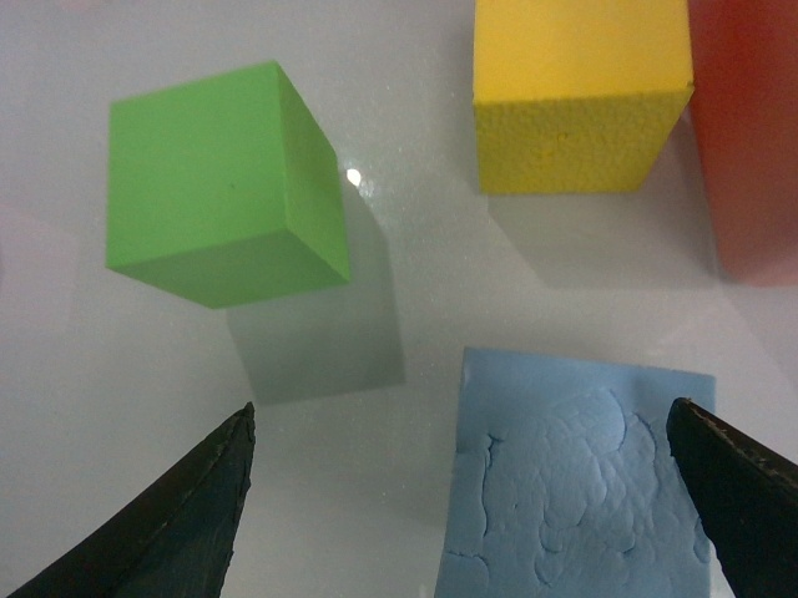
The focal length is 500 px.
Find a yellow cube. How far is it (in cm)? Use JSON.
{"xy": [580, 94], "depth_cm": 14.0}
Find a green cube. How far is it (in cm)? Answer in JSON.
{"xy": [218, 187], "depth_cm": 15.4}
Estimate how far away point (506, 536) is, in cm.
11.0
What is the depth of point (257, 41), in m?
0.247
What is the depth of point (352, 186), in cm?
22.1
